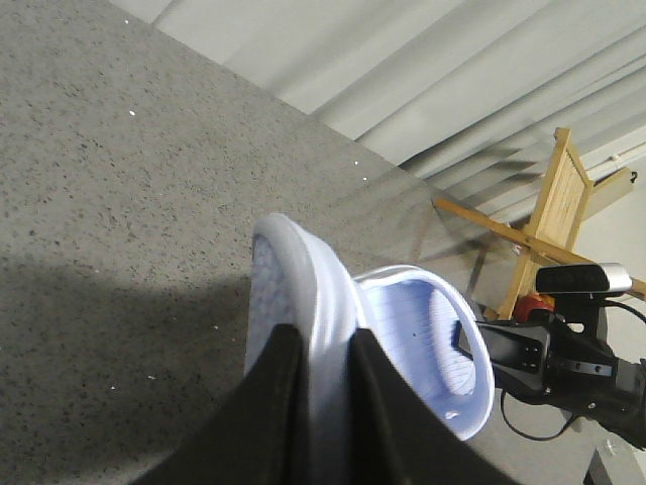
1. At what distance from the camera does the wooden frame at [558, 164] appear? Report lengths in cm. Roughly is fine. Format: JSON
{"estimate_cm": 100}
